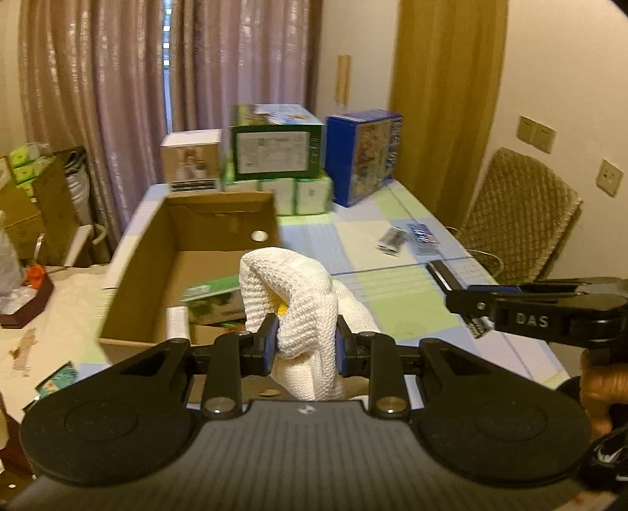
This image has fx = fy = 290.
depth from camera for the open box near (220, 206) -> 52.4cm
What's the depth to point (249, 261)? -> 16.3cm
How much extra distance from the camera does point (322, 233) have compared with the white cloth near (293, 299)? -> 51.6cm
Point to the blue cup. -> blue cup not visible
